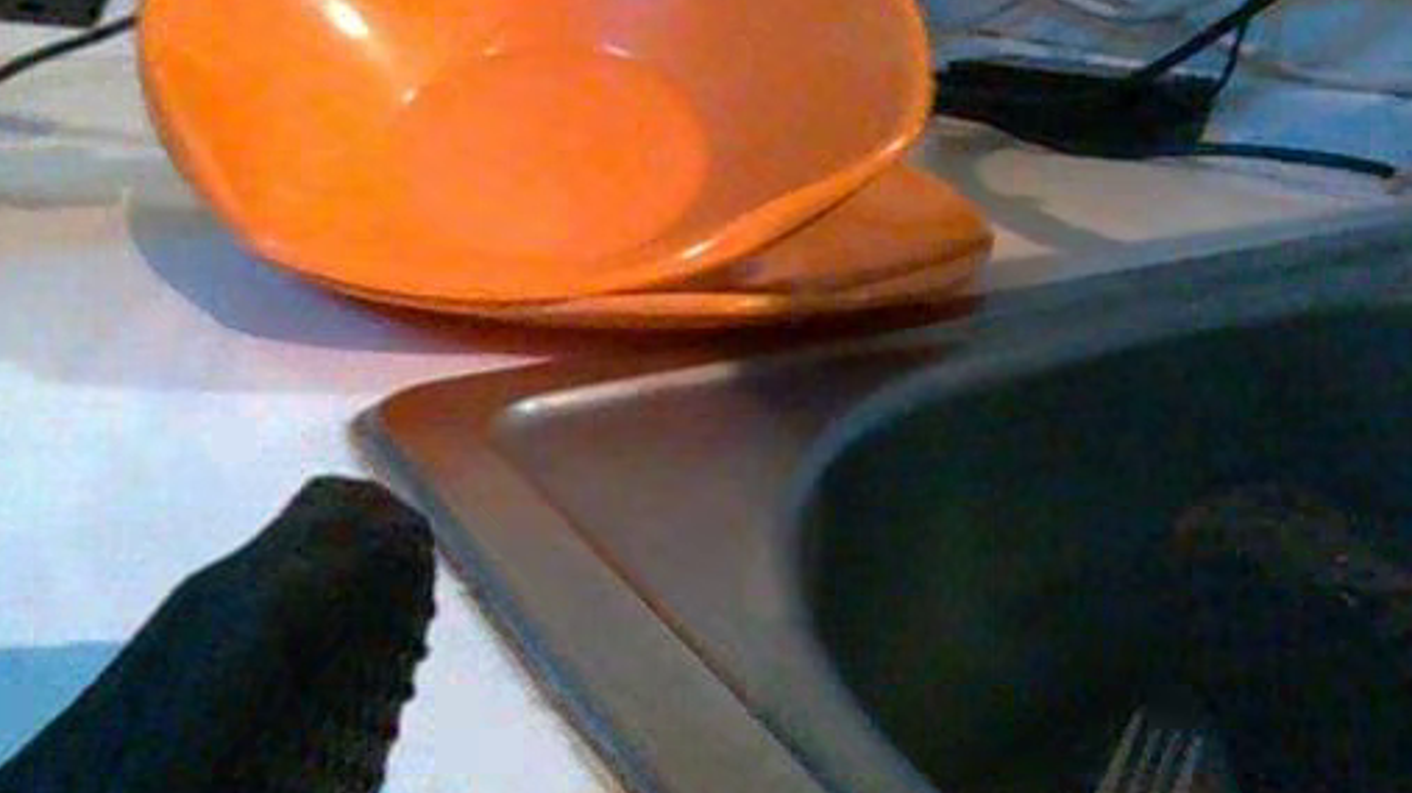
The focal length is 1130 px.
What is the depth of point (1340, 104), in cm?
49.2
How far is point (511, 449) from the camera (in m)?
0.21
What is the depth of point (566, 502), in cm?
19.0
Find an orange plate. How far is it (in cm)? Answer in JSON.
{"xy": [644, 51], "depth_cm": 34.4}
